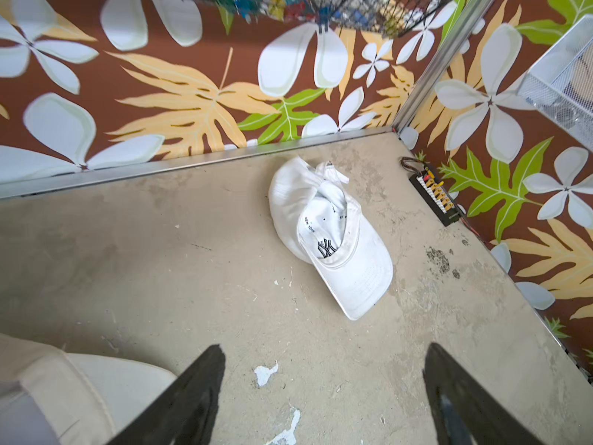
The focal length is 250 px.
gripper pushed 10 cm where it points... still short of the white cotton baseball cap at x=323, y=227? Reply YES or NO.
YES

